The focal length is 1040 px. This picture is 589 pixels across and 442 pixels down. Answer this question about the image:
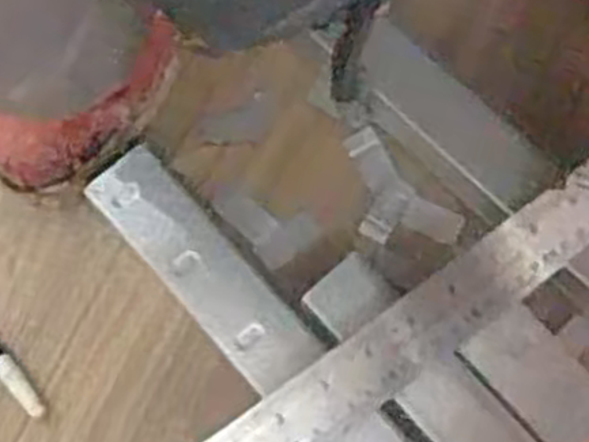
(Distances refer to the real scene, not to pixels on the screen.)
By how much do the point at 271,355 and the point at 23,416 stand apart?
13.6 centimetres

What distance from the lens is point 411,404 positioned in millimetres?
489

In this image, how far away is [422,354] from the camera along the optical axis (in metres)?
0.491

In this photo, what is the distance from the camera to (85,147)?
0.545m

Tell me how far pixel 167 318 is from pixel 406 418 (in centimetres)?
13.9

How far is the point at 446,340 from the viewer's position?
49.3 centimetres

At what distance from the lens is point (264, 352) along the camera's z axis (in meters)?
0.504

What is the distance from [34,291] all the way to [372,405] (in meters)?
0.192

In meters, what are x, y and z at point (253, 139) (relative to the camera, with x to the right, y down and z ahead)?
(-0.022, -0.045, 0.570)

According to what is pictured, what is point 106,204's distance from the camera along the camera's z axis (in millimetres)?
524

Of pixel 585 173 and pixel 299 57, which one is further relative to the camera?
pixel 299 57

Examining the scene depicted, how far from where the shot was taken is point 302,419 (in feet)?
1.566

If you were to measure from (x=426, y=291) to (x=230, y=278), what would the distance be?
9.7 centimetres

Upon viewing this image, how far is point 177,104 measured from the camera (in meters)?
0.572

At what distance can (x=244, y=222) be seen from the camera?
555mm

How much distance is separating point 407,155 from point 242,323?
0.134 meters

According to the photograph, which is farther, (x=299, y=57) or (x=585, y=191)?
(x=299, y=57)

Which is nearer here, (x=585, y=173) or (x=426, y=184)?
(x=585, y=173)

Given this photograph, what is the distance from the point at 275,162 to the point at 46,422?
181 millimetres

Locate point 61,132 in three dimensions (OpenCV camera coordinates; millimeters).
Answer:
(-120, -46, 537)

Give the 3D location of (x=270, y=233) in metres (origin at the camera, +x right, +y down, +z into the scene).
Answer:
(-0.013, 0.007, 0.553)
